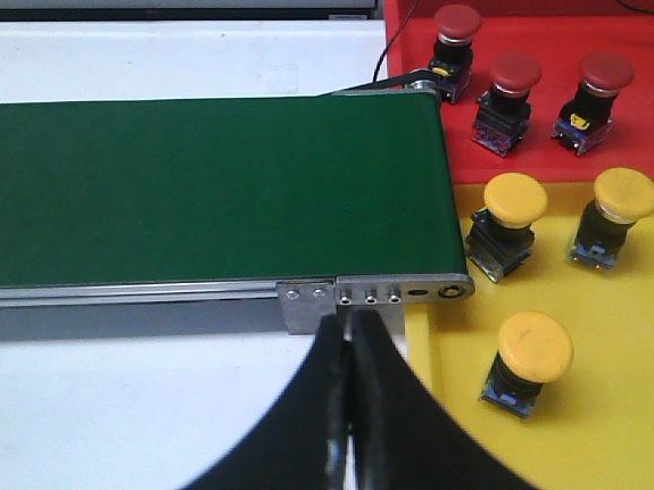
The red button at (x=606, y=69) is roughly 0.037m across.
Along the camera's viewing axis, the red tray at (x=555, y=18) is 0.565m out.
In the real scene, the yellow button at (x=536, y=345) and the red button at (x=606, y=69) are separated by 0.225m, point to point.
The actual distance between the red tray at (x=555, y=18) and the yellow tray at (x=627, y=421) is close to 0.392m.
